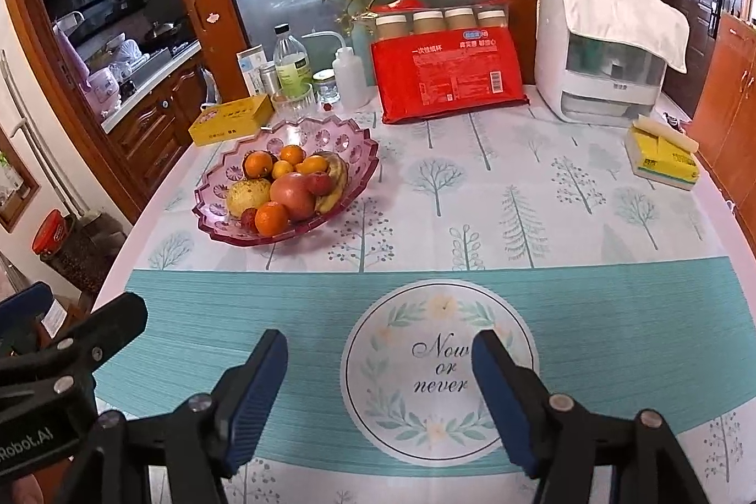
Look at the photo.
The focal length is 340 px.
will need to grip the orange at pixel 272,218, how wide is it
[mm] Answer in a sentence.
The orange at pixel 272,218 is approximately 44 mm in width.

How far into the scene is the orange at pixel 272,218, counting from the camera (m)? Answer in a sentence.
The distance from the camera to the orange at pixel 272,218 is 0.395 m.

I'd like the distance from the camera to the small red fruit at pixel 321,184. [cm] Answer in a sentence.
Relative to the camera, the small red fruit at pixel 321,184 sits at a depth of 42.1 cm.

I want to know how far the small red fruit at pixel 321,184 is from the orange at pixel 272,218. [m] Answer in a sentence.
The Euclidean distance from the small red fruit at pixel 321,184 to the orange at pixel 272,218 measures 0.077 m.

